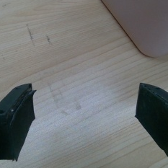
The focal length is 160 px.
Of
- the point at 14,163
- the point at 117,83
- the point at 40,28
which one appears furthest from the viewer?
the point at 40,28

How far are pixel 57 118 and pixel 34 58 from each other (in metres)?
0.08

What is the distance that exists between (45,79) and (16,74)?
0.04 meters

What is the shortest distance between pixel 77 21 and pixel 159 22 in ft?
0.35

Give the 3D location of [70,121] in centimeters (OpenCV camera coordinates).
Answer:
(-1.4, 4.0, 16.7)

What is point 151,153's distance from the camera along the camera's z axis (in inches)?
6.31

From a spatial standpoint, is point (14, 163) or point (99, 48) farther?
point (99, 48)

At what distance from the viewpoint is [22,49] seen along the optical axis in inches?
7.90

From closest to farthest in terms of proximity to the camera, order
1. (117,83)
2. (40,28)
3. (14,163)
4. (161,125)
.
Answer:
(161,125)
(14,163)
(117,83)
(40,28)

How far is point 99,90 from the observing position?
0.18 metres

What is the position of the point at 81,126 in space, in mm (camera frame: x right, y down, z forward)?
(-3, 45, 166)

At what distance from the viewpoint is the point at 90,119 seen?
0.556ft

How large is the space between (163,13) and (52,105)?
0.481ft

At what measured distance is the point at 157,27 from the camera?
6.86 inches

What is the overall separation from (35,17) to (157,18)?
6.31 inches

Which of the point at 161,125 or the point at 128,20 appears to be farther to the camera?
the point at 128,20

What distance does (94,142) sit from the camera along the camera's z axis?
0.527 ft

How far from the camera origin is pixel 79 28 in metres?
0.22

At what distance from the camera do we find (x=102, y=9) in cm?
23.8

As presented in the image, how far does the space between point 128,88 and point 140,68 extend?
0.107 feet

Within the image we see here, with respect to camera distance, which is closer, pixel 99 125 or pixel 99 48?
pixel 99 125

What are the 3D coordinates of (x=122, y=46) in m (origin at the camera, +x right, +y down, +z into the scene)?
(0.051, -0.049, 0.212)

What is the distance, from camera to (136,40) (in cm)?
20.7
